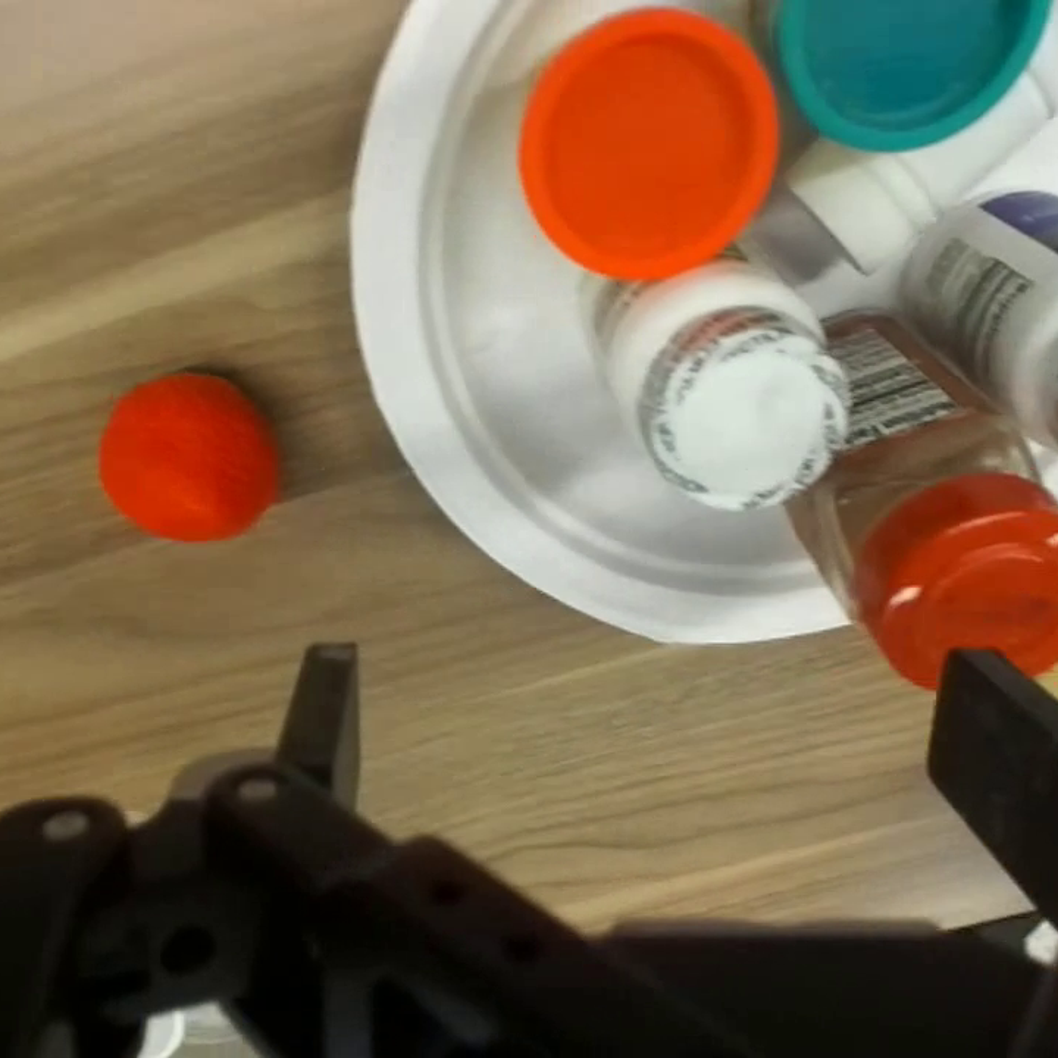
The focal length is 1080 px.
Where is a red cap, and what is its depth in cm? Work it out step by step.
Position in the image: (980, 582)
Edges: (900, 500), (1051, 669)
Span in the image = sqrt((1051 - 900)^2 + (669 - 500)^2) = 227 px
Real span ≈ 4.5 cm
Distance = focal length * real span / span in the image = 1080 * 4.5 / 227 = 21.4 cm
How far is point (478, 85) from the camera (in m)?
0.248
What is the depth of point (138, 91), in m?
0.255
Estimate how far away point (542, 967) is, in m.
0.083
